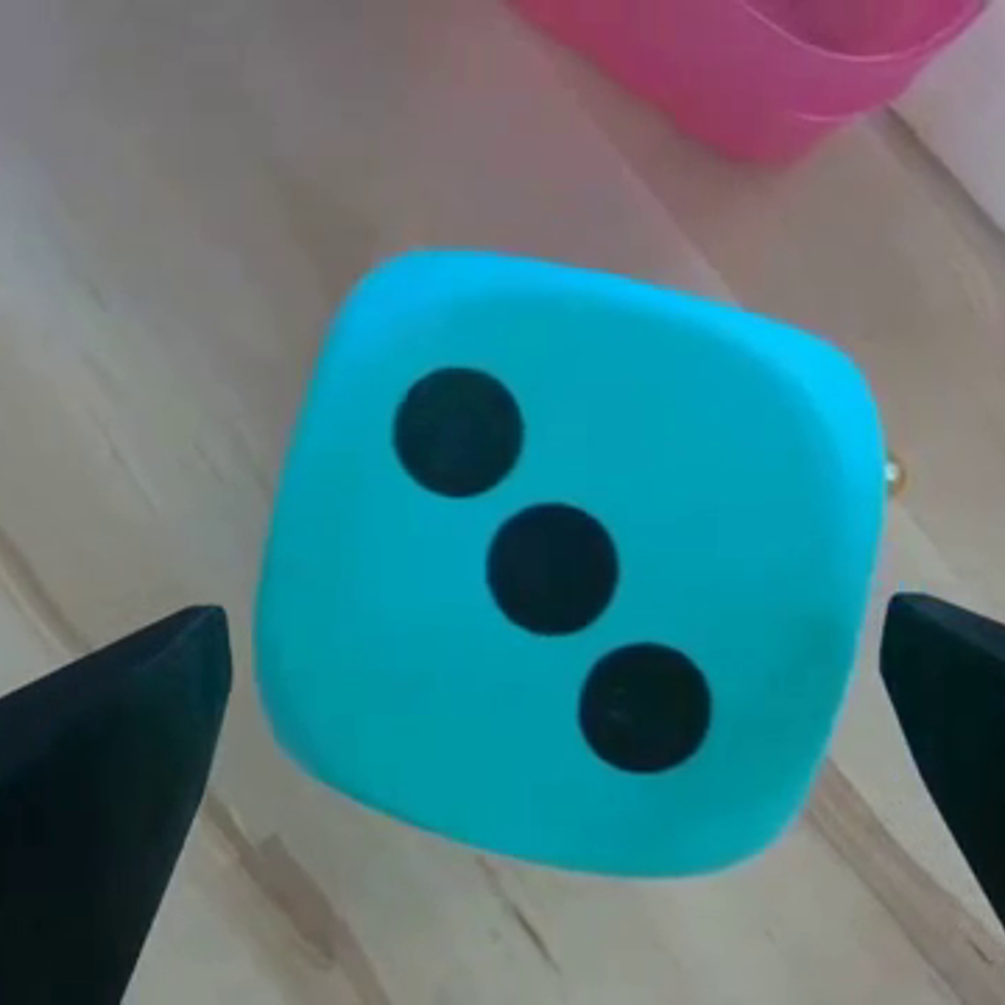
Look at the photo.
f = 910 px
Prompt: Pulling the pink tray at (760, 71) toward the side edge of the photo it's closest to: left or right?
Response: right

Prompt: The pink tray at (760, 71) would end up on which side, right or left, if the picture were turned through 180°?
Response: left

